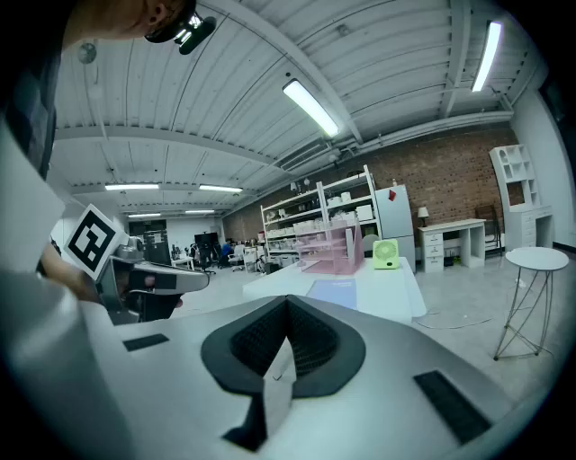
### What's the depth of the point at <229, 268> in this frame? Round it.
5.2 m or so.

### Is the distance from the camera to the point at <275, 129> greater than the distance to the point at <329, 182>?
No.

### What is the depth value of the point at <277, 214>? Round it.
3.8 m.

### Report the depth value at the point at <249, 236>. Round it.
About 5.7 m.

